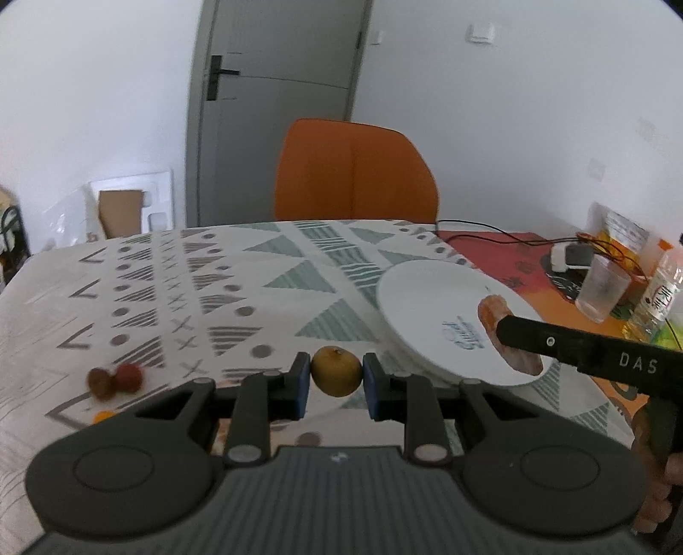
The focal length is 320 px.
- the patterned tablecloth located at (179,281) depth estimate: 326 millimeters.
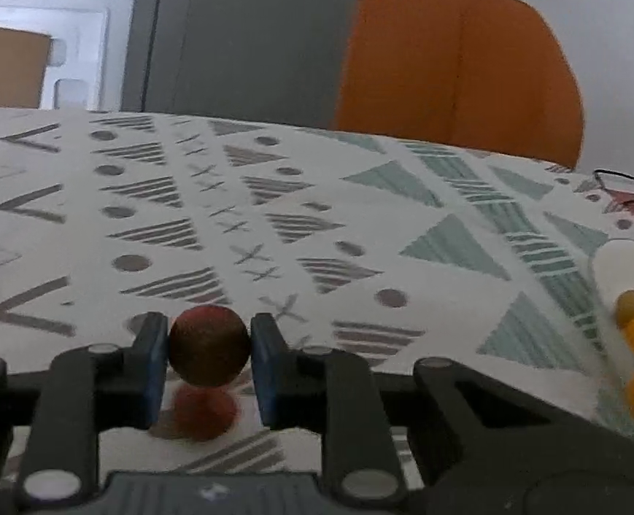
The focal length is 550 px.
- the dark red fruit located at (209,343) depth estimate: 133 millimeters.
